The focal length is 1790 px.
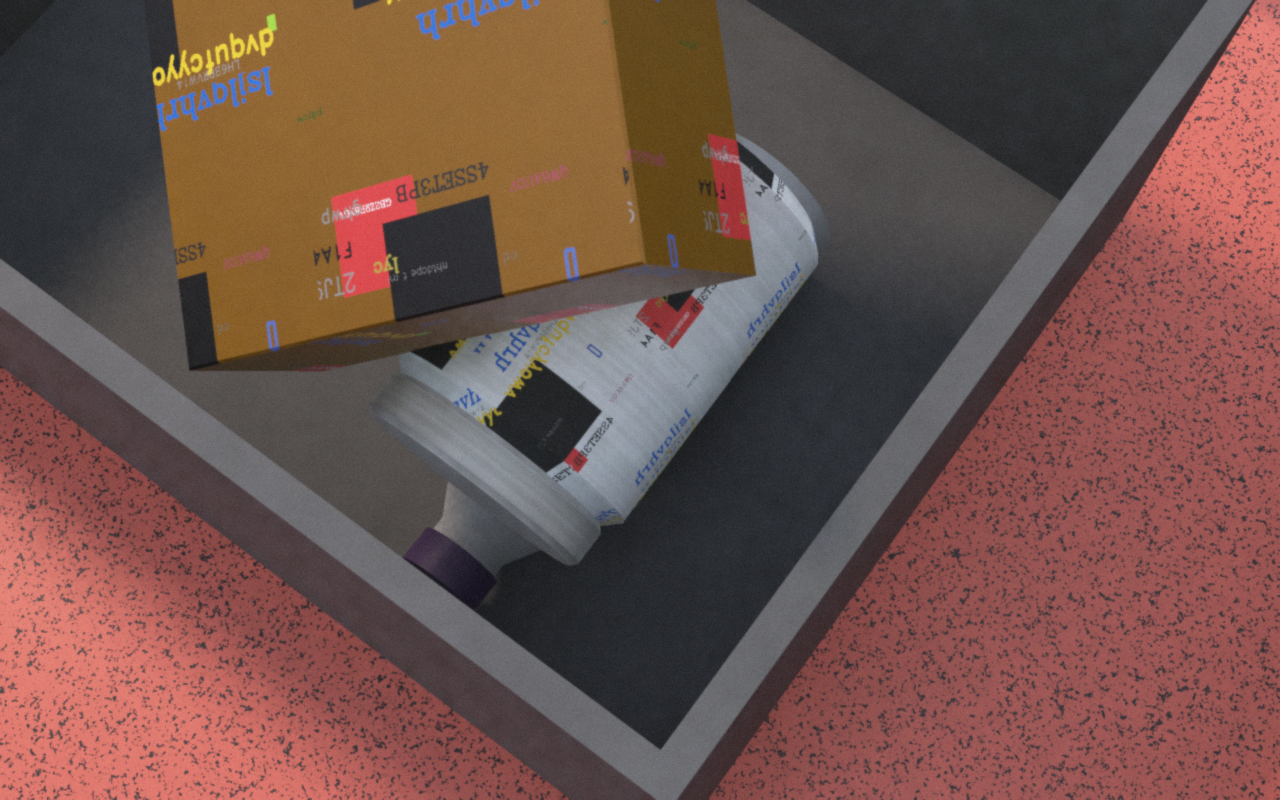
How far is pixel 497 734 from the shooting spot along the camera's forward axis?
58.8 centimetres

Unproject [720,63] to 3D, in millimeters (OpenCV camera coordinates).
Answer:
(21, -87, 462)

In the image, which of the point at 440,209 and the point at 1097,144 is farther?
the point at 1097,144

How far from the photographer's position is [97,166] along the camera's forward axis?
0.69m

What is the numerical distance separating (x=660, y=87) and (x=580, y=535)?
144mm

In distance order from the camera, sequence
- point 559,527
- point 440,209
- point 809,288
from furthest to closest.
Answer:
point 809,288
point 559,527
point 440,209

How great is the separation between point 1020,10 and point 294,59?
0.26m

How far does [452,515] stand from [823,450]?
0.14 metres

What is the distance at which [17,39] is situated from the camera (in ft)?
2.31

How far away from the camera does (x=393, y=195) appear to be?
0.45 metres

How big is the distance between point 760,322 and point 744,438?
0.13 meters

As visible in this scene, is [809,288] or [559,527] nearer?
[559,527]

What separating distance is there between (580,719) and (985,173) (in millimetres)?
325

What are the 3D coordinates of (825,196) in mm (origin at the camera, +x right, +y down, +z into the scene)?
(71, -78, 684)

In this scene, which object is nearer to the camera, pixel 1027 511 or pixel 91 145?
pixel 1027 511

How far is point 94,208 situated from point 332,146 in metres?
0.25

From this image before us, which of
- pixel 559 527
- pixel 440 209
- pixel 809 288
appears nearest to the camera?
pixel 440 209

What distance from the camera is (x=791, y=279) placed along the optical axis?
53.3 centimetres

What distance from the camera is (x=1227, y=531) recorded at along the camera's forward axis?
64.5 centimetres

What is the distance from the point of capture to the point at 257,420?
2.145 feet

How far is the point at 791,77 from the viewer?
70.1cm

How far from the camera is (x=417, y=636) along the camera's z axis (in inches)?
19.46

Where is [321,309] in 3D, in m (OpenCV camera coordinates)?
(-0.082, -0.023, 0.465)
